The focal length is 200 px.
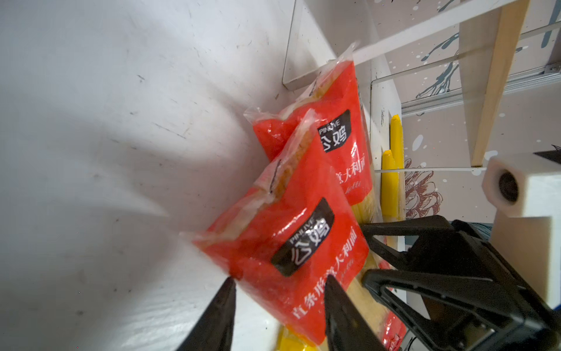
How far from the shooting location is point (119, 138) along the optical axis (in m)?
0.093

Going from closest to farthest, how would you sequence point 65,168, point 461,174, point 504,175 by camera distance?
point 65,168 → point 504,175 → point 461,174

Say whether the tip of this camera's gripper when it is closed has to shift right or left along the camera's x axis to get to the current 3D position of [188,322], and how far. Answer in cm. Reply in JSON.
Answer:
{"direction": "left", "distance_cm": 5.1}

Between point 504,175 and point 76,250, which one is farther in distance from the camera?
point 504,175

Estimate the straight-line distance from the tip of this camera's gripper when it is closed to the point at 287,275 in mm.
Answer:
6

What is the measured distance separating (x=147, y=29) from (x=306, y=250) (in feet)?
0.447

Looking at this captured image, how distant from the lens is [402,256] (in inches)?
7.89

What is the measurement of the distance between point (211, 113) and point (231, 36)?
0.061 metres

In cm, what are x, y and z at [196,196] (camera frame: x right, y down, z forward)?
(-5.1, 1.4, 12.0)

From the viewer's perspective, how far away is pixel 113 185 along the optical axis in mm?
91

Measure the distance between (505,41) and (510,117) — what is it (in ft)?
2.519

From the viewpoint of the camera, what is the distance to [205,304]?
0.121 meters

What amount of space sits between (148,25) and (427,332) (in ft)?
0.839

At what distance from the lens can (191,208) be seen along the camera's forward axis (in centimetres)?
11.8

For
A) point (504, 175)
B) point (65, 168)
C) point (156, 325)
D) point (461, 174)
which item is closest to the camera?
point (65, 168)

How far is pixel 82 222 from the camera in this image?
0.082m

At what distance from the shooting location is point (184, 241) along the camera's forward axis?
0.373 ft

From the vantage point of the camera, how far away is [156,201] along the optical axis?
0.104 meters

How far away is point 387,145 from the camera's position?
1.778 feet

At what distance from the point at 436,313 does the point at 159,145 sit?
224 millimetres

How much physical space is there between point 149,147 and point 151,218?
0.113 ft

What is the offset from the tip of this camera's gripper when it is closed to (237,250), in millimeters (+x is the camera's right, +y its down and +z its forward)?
(-18, -18, -7)

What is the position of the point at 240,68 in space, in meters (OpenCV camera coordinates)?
(-0.030, -0.074, 0.152)

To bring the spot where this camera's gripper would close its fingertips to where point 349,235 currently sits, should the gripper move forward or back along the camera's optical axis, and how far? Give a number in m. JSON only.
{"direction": "forward", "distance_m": 0.032}

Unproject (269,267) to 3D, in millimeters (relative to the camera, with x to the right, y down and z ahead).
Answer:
(-5, 41, 90)

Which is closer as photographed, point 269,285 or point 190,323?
point 269,285

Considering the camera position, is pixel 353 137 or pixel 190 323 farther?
pixel 353 137
